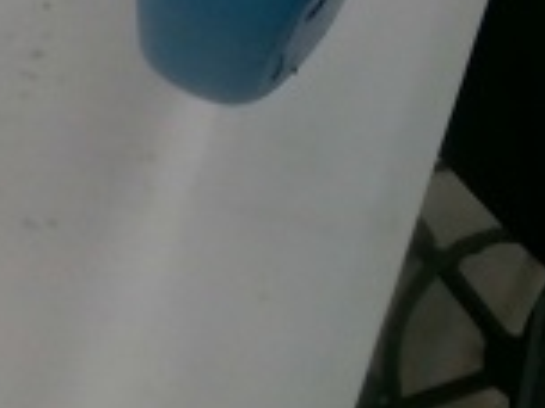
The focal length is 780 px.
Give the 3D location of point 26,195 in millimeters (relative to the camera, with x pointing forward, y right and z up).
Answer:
(335, -109, 5)

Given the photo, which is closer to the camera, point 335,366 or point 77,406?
point 77,406

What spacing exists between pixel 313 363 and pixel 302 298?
2.9 cm

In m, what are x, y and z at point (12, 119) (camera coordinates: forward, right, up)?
(0.338, -0.116, 0.039)

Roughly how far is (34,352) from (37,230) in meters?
0.05

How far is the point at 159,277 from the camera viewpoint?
34.3 cm

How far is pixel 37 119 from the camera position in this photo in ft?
1.12

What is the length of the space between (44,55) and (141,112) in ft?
0.17

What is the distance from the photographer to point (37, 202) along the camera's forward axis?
336 mm

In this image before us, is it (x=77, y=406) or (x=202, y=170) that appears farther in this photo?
(x=202, y=170)

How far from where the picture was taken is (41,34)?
1.132ft

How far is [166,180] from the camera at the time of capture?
0.35 m

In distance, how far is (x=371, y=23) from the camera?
14.83 inches

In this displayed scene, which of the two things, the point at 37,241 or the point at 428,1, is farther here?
the point at 428,1

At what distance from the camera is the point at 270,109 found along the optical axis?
0.36m

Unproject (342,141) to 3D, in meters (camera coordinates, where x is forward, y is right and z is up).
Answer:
(0.367, 0.029, 0.028)

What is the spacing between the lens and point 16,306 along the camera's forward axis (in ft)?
1.08

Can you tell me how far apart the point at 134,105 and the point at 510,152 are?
0.27 metres

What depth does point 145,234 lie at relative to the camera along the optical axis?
1.128 ft

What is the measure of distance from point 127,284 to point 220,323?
45mm

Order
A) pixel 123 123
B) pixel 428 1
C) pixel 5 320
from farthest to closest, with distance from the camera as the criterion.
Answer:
pixel 428 1, pixel 123 123, pixel 5 320

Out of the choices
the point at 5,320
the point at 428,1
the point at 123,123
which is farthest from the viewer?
the point at 428,1

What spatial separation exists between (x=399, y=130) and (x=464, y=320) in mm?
642
